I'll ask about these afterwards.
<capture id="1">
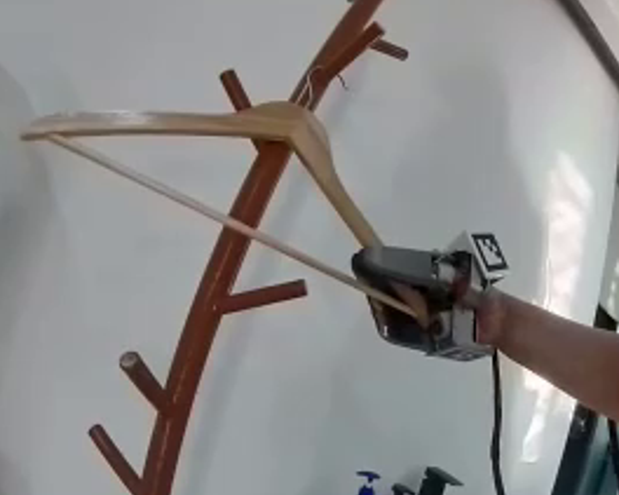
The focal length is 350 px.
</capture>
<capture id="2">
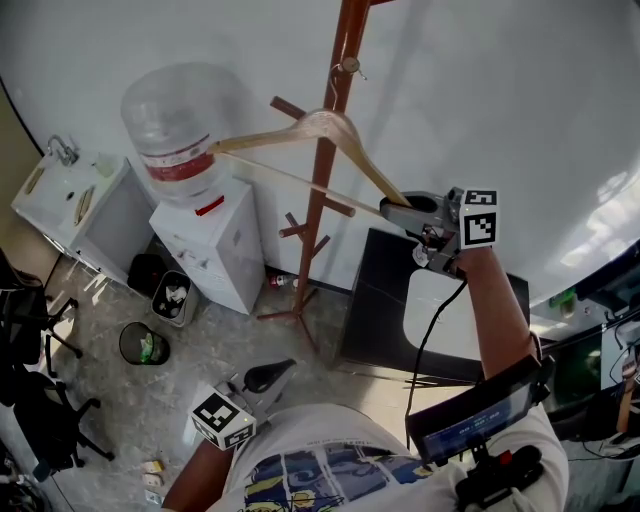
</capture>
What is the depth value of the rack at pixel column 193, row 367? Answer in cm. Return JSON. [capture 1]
{"answer_cm": 34.3}
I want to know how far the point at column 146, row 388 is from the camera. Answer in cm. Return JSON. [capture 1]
{"answer_cm": 29.2}
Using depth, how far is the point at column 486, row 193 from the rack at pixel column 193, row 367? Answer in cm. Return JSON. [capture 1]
{"answer_cm": 80.5}
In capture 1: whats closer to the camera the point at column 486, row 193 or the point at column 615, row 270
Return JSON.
{"answer": "point at column 486, row 193"}
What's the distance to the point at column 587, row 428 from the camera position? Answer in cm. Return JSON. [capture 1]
{"answer_cm": 132.5}
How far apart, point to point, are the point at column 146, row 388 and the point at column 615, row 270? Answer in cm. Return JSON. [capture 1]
{"answer_cm": 211.1}
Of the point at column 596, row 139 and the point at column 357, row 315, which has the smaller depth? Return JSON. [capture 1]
{"answer": "point at column 357, row 315"}
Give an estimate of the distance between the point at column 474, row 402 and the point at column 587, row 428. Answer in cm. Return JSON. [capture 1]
{"answer_cm": 130.9}
